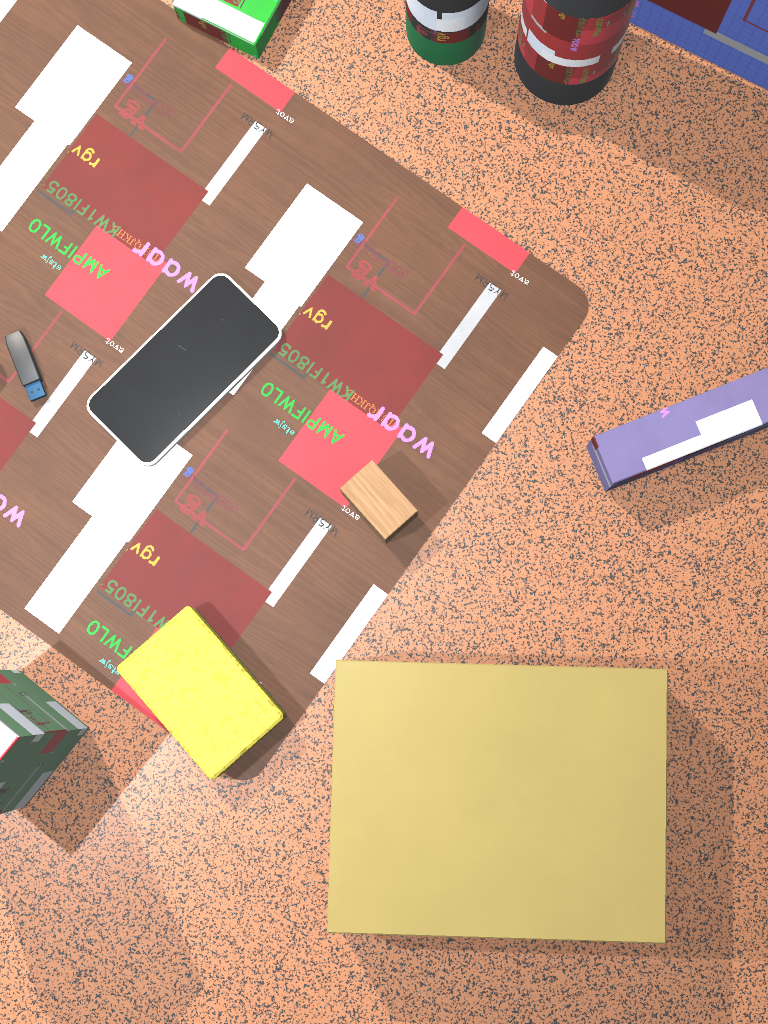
The direct distance between the sponge near (201, 692) and the phone near (184, 369) works out to 0.236 m.
Along the camera's viewing axis, the sponge near (201, 692) is 1.075 m out.
distance from the plug near (25, 365) to the box near (499, 801) is roughly 0.463 m
The z-distance from the camera to the spot at (501, 140) is 1.150 m.
The estimated depth of the plug near (25, 365) from the camera is 1.126 m.
From the viewpoint of this photo, the box near (499, 801) is 1.017 m away.
The distance between the lens and the phone near (184, 369) is 1.126 m.
The real-world distance between the spot at (519, 854) and the spot at (123, 745) is approximately 0.296 m.
